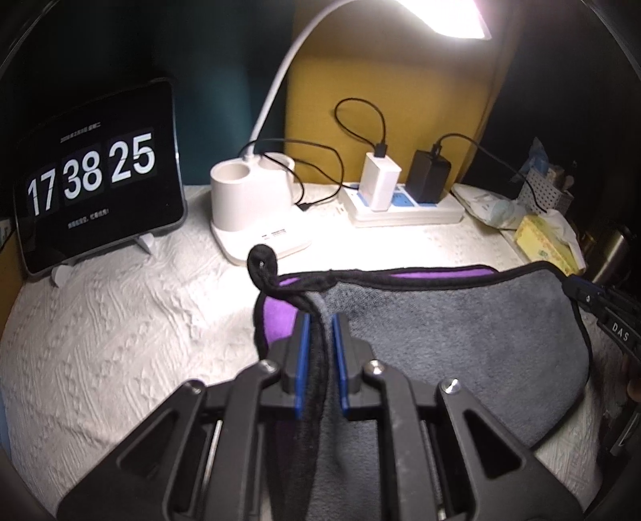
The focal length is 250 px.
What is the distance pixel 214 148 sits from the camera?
272 millimetres

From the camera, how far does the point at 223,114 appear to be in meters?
0.241

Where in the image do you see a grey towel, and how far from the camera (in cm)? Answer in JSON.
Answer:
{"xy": [460, 332], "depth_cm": 12.6}

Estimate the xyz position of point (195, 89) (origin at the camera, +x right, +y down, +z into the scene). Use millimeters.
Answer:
(-144, -197, 208)

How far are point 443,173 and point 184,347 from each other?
0.352m

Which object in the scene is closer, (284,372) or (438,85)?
(284,372)

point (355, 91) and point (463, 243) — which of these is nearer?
point (355, 91)

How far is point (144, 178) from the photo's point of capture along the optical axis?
0.210 metres

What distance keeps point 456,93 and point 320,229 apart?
263 millimetres

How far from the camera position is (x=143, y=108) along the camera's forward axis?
0.606ft

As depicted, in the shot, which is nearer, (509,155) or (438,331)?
(438,331)

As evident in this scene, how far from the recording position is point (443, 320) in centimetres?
13.2

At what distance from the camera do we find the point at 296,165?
328 mm

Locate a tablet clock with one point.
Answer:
(95, 180)

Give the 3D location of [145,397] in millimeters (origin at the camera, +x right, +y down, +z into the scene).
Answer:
(-129, 102, 127)

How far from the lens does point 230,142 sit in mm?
273

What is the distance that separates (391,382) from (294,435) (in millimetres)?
42

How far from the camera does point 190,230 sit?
0.257m

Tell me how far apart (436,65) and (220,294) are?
13.94 inches
